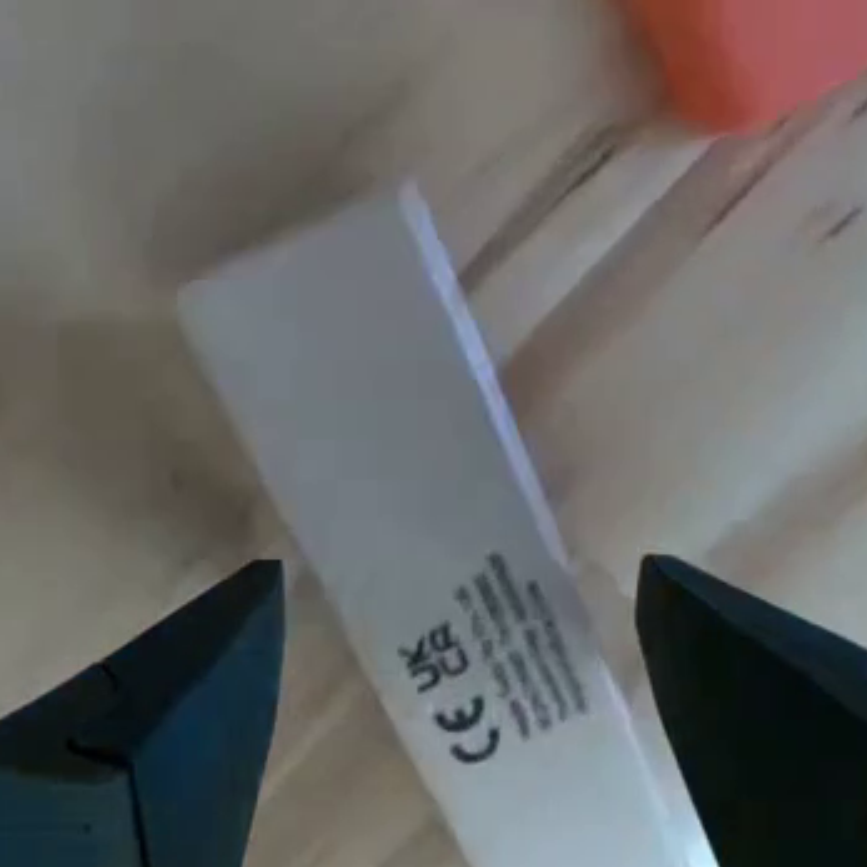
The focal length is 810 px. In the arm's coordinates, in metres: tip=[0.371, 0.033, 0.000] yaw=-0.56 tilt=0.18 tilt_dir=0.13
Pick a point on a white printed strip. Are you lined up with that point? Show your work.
White printed strip: pixel (438, 500)
Spot straight below the gripper: (468, 590)
Gap right in the image ≈ -0.005 m
Gap up in the image ≈ 0.013 m
Image right, in the arm's axes = (cos(yaw), sin(yaw)) = (cos(-0.56), sin(-0.56)) = (0.847, -0.531)
Image up, in the arm's axes = (-sin(yaw), cos(yaw)) = (0.531, 0.847)
Move = gap right * image right + gap up * image up = -0.005 * (0.847, -0.531) + 0.013 * (0.531, 0.847) = (0.003, 0.014) m
New position = tip + move = (0.371, 0.033) + (0.003, 0.014) = (0.374, 0.047) m
Length of the move = sqrt(0.003^2 + 0.014^2) = 0.014 m
Lined up (within 0.02 m)? 0.014 < 0.02, so yes
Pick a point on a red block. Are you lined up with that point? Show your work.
Red block: pixel (778, 51)
Spot straight below the gripper: (468, 590)
Gap right in the image ≈ 0.032 m
Gap up in the image ≈ 0.066 m
Image right, in the arm's axes = (cos(yaw), sin(yaw)) = (cos(-0.56), sin(-0.56)) = (0.847, -0.531)
Image up, in the arm's axes = (-sin(yaw), cos(yaw)) = (0.531, 0.847)
Move = gap right * image right + gap up * image up = 0.032 * (0.847, -0.531) + 0.066 * (0.531, 0.847) = (0.062, 0.039) m
New position = tip + move = (0.371, 0.033) + (0.062, 0.039) = (0.433, 0.072) m
Length of the move = sqrt(0.062^2 + 0.039^2) = 0.073 m
Lined up (within 0.02 m)? 0.073 >= 0.02, so no
